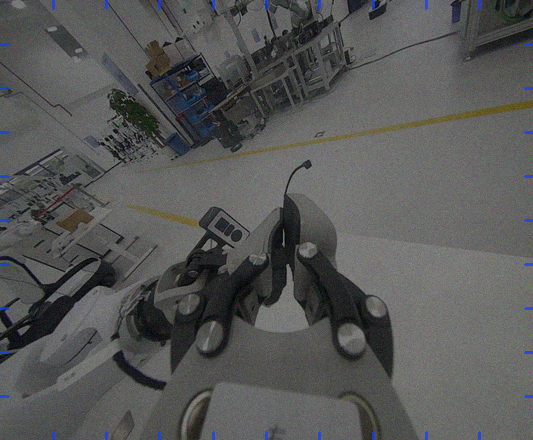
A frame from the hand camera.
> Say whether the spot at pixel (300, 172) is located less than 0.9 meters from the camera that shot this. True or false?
false
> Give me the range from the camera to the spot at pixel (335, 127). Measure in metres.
2.38 meters
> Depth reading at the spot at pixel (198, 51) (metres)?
4.31 meters
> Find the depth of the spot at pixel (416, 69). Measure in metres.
2.42 meters
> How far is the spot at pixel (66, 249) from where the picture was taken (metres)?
1.77 meters
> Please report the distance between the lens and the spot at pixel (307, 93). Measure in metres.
3.47 meters
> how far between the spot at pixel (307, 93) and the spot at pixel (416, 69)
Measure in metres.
1.70 meters
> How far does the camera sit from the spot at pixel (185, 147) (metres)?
5.06 meters
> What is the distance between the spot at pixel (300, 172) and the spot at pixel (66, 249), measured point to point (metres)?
2.41 meters
